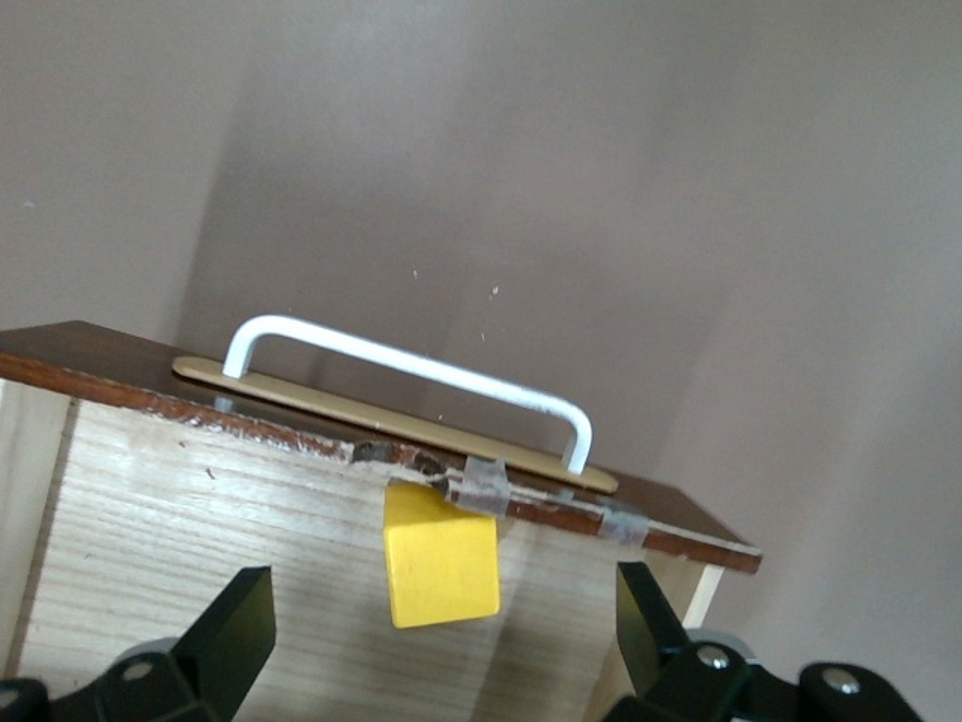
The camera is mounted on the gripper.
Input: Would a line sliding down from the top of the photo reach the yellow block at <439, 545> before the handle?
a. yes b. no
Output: b
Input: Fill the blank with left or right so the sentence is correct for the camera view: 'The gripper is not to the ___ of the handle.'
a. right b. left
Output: b
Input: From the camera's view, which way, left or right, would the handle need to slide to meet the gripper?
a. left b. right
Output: b
